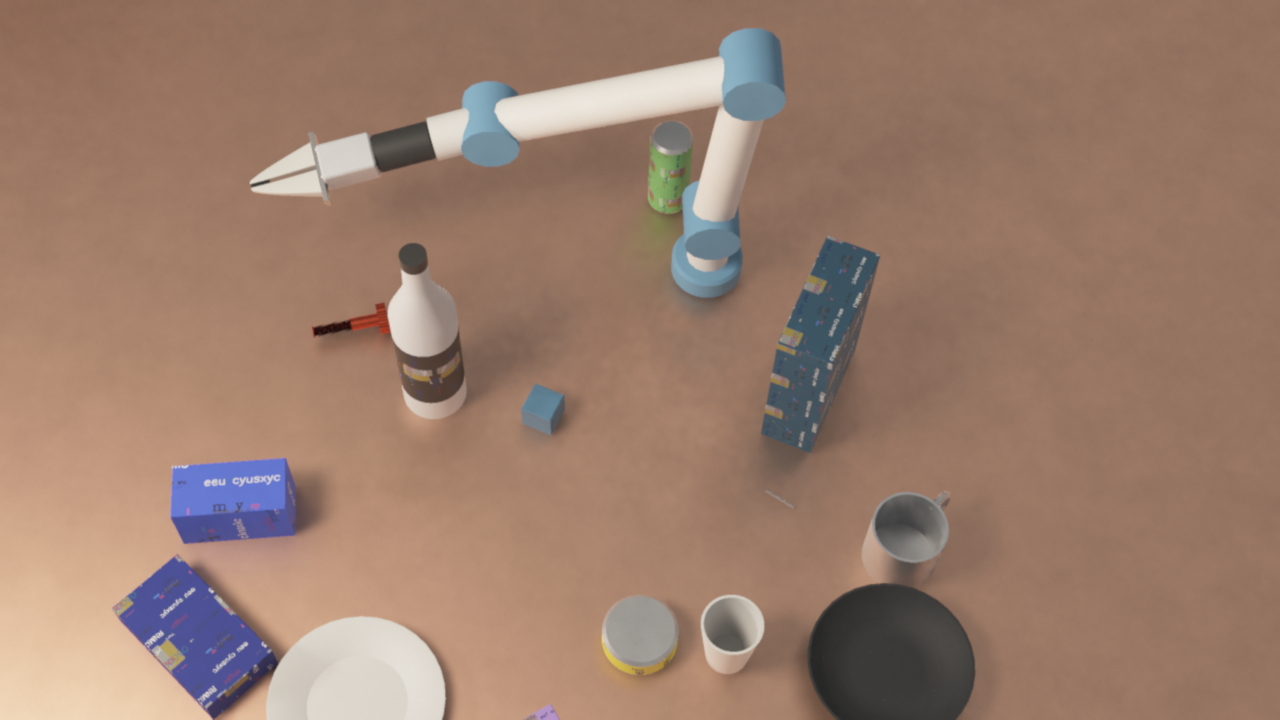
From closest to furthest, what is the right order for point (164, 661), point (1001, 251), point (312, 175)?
point (164, 661), point (312, 175), point (1001, 251)

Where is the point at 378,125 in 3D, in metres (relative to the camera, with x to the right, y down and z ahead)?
(-0.348, -0.312, 2.268)

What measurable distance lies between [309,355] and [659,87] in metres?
0.57

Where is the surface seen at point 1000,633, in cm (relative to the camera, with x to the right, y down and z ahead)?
(40.8, 31.0, 193.1)

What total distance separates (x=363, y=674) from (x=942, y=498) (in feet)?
2.22

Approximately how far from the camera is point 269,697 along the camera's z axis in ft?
6.09

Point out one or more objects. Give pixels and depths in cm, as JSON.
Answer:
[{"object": "block", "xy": [543, 409], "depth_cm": 201.6}, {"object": "box", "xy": [233, 500], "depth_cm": 190.8}]

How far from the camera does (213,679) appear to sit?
184.1cm

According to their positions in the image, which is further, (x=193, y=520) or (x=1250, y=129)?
(x=1250, y=129)

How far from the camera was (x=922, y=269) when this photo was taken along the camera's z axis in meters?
2.17

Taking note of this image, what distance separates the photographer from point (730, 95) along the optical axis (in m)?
1.80

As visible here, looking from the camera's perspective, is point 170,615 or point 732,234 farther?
point 732,234

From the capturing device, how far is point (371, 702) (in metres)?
1.87

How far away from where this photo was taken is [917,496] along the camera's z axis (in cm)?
192.3

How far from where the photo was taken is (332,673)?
1.88 metres

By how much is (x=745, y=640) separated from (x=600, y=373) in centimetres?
38.7

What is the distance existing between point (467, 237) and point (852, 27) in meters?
0.63

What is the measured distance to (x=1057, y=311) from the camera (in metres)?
2.15
